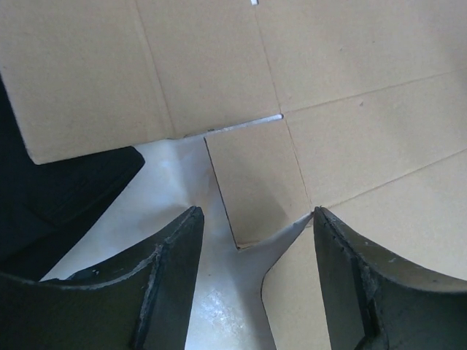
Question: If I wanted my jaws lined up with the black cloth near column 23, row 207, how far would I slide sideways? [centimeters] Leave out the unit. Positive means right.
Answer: -8.7

